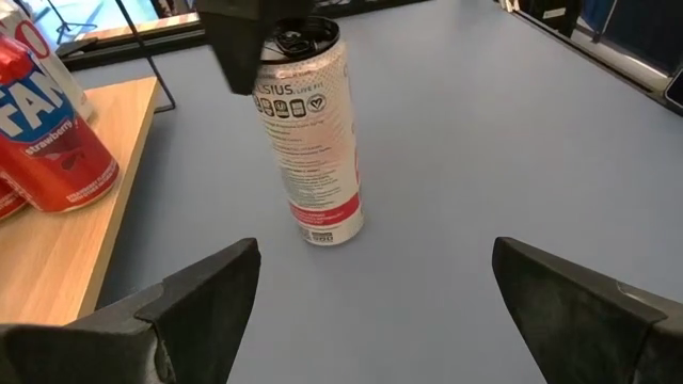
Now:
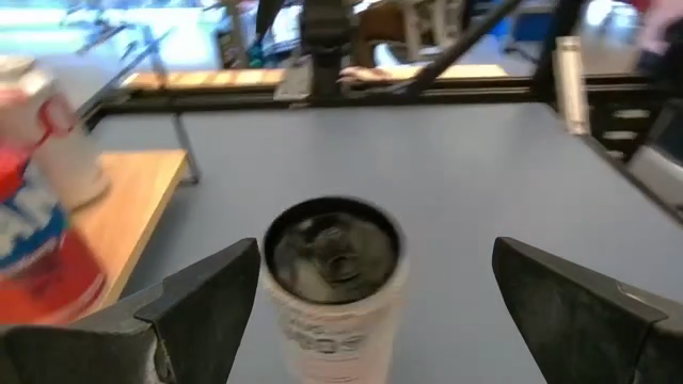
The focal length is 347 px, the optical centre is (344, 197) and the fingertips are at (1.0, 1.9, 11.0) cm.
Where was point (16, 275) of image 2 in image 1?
[40, 149]
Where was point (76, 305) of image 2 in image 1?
[99, 180]
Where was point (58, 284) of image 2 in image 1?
[81, 159]
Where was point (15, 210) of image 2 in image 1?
[29, 89]
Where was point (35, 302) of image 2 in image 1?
[63, 174]
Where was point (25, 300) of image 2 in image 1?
[52, 171]
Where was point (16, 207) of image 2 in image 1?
[30, 86]
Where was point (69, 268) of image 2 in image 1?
[87, 149]
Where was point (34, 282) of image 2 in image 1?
[59, 155]
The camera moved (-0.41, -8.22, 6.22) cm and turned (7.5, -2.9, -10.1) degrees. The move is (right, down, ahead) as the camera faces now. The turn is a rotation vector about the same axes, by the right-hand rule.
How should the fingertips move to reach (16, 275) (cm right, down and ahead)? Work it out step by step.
In image 1: (40, 149)
Lens distortion: small
Corrected for the turn = (40, 149) rotated by (-7.5, 2.9, 10.1) degrees = (83, 148)
Shift in y = 148 - 275 = -127 px
Pixels from centre = 148 - 197 = -49 px
Depth = (focal length · move down - pixels from centre · move ahead) / shift = (347 · (-8.22) - (-49) · 6.22) / (-127) = (-2852.34 - (-304.78)) / (-127) = -2547.56 / (-127) = 20.1 cm
Right of the camera ≈ -19.3 cm
Down from the camera ≈ 4.6 cm
From the fingertips = (right, down, depth) - fingertips = (-19.3, 4.6, 20.1) - (1.0, 1.9, 11.0) = (-20.3, 2.7, 9.1) cm
Would the fingertips close on that exact spot? no
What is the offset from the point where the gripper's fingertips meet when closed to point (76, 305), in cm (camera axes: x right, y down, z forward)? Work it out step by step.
In image 1: (99, 180)
Lens distortion: small
Corrected for the turn = (99, 180) rotated by (-7.5, 2.9, 10.1) degrees = (128, 185)
Shift in y = 185 - 305 = -120 px
Pixels from centre = 185 - 197 = -12 px
Depth = (focal length · move down - pixels from centre · move ahead) / shift = (347 · (-8.22) - (-12) · 6.22) / (-120) = (-2852.34 - (-74.64)) / (-120) = -2777.7 / (-120) = 23.1 cm
Right of the camera ≈ -18.1 cm
Down from the camera ≈ 7.4 cm
From the fingertips = (right, down, depth) - fingertips = (-18.1, 7.4, 23.1) - (1.0, 1.9, 11.0) = (-19.1, 5.5, 12.1) cm
Would the fingertips close on that exact spot? no
